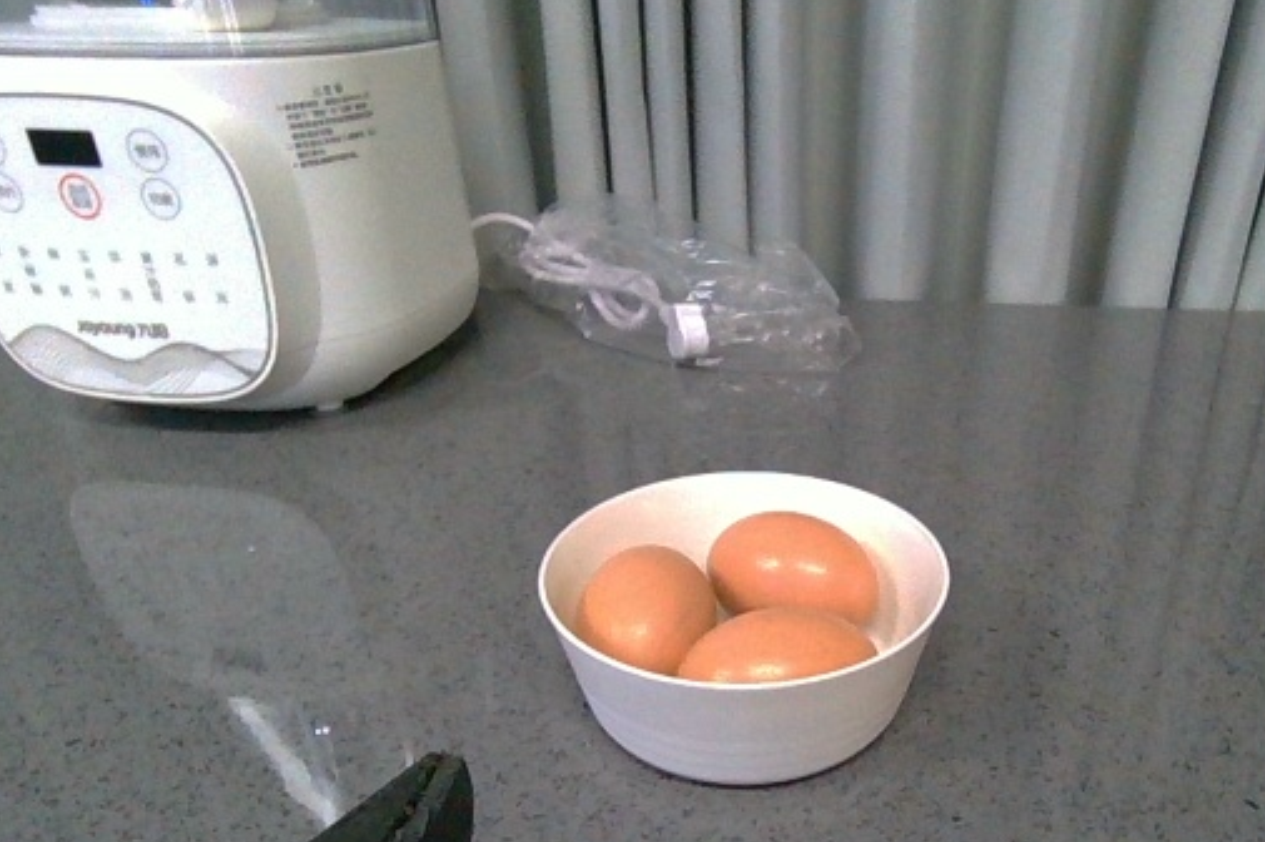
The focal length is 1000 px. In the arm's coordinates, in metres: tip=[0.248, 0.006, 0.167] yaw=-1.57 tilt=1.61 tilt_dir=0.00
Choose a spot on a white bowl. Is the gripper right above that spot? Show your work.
White bowl: pixel (740, 727)
Where the gripper would land: below the picture
Error right in the picture: about -0.020 m
Error up in the picture: about 0.127 m
Picture right, in the arm's axes = (cos(yaw), sin(yaw)) = (cos(-1.57), sin(-1.57)) = (0.001, -1.000)
Picture up, in the arm's axes = (-sin(yaw), cos(yaw)) = (1.000, 0.001)
Move = error right * picture right + error up * picture up = -0.020 * (0.001, -1.000) + 0.127 * (1.000, 0.001) = (0.127, 0.020) m
Target = tip + move = (0.248, 0.006) + (0.127, 0.020) = (0.375, 0.026) m
Length of the move = sqrt(0.127^2 + 0.020^2) = 0.129 m
Lined up (within 0.02 m)? 0.129 >= 0.02, so no
